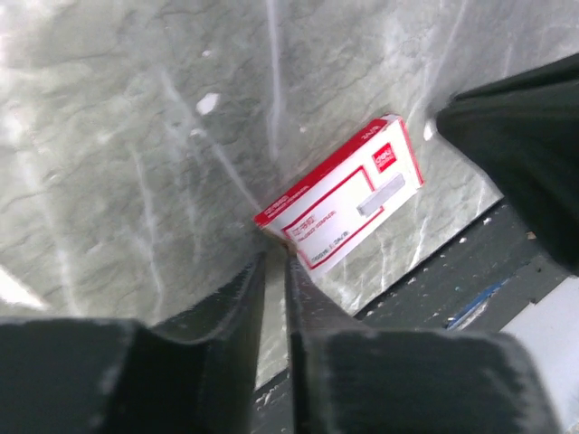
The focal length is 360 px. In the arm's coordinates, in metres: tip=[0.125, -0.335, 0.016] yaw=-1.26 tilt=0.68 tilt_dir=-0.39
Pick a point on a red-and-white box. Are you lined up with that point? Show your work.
Red-and-white box: at (366, 180)
Spot straight below the gripper: (269, 256)
Gap right in the image ≈ 0.039 m
Gap up in the image ≈ 0.033 m
Image right, in the arm's axes = (cos(yaw), sin(yaw)) = (cos(-1.26), sin(-1.26)) = (0.306, -0.952)
Image up, in the arm's axes = (-sin(yaw), cos(yaw)) = (0.952, 0.306)
Move = gap right · image right + gap up · image up = 0.039 · (0.306, -0.952) + 0.033 · (0.952, 0.306) = (0.043, -0.027) m
Goal = tip + move = (0.125, -0.335) + (0.043, -0.027) = (0.168, -0.362) m
Distance to move = √(0.043² + (-0.027)²) = 0.051 m
Lined up (within 0.02 m)? 0.051 ≥ 0.02, so no
